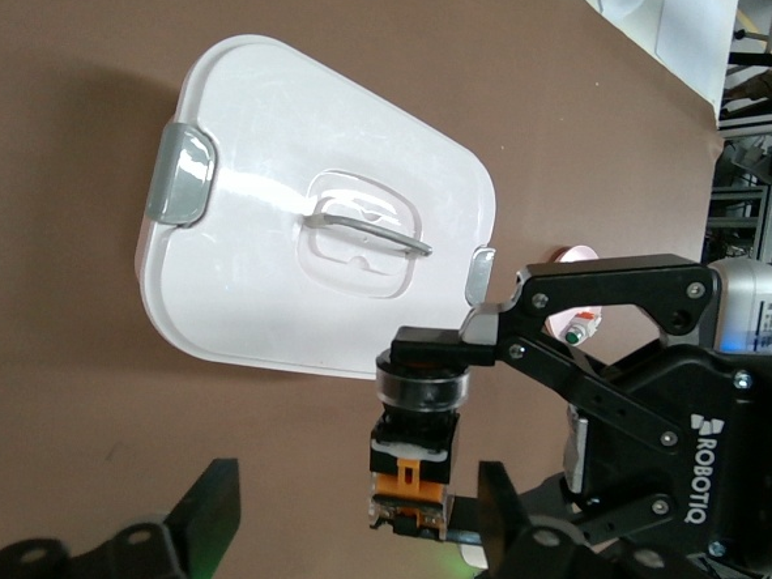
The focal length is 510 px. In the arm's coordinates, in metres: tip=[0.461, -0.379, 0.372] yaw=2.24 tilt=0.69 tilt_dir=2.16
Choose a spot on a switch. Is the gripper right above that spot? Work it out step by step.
Switch: pixel (412, 471)
Spot straight below the gripper: (110, 334)
Error right in the picture: about 0.043 m
Error up in the picture: about -0.012 m
Picture right, in the arm's axes = (cos(yaw), sin(yaw)) = (cos(2.24), sin(2.24)) = (-0.620, 0.784)
Picture up, in the arm's axes = (-sin(yaw), cos(yaw)) = (-0.784, -0.620)
Move = error right * picture right + error up * picture up = 0.043 * (-0.620, 0.784) + (-0.012) * (-0.784, -0.620) = (-0.017, 0.041) m
Target = tip + move = (0.461, -0.379) + (-0.017, 0.041) = (0.444, -0.338) m
Length of the move = sqrt((-0.017)^2 + 0.041^2) = 0.044 m
Lined up (within 0.02 m)? 0.044 >= 0.02, so no
